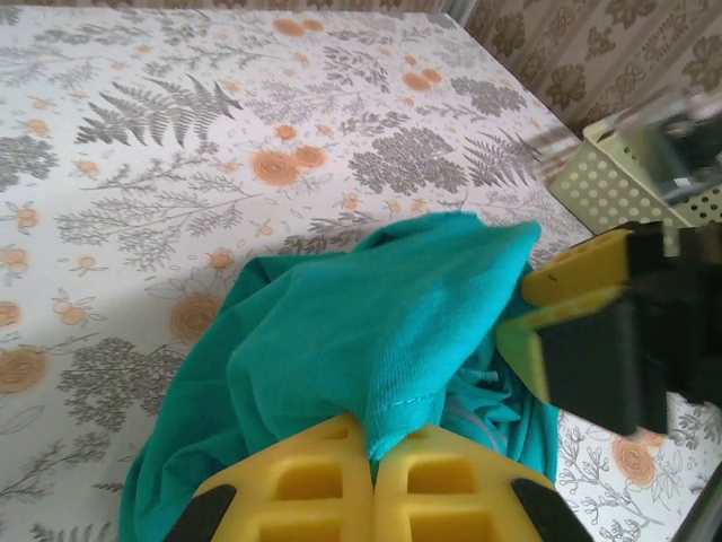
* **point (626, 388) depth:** 6.5 inches
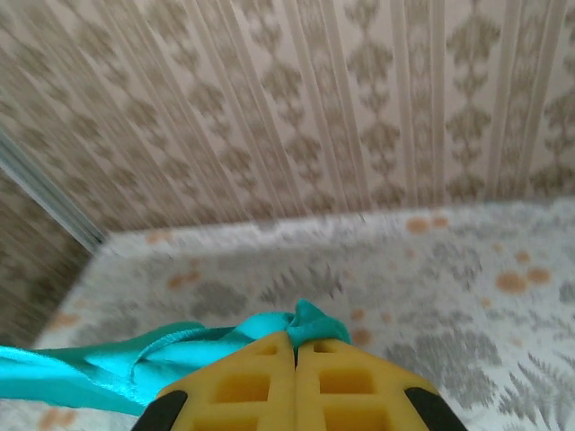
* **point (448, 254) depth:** 23.4 inches
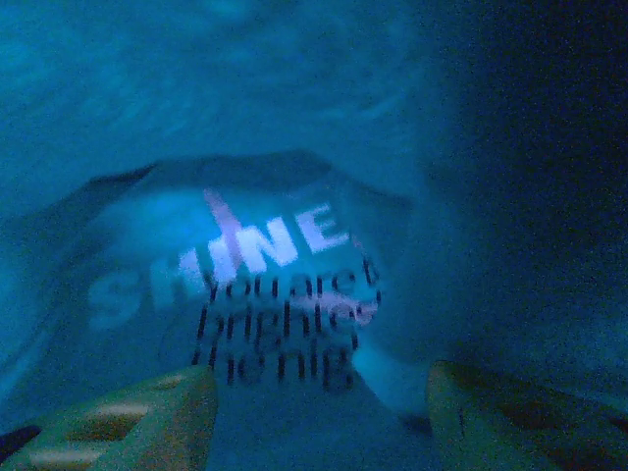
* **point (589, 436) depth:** 2.3 inches
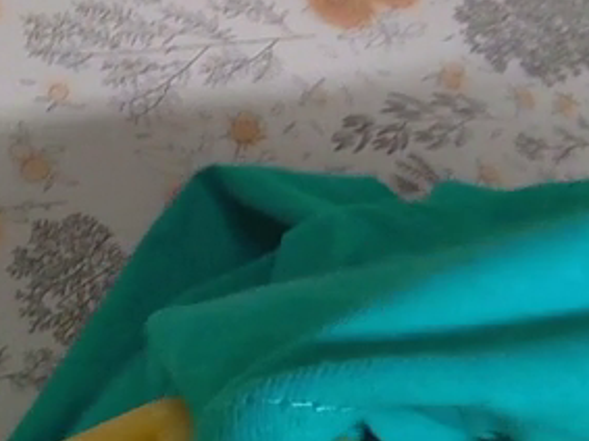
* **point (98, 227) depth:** 13.1 inches
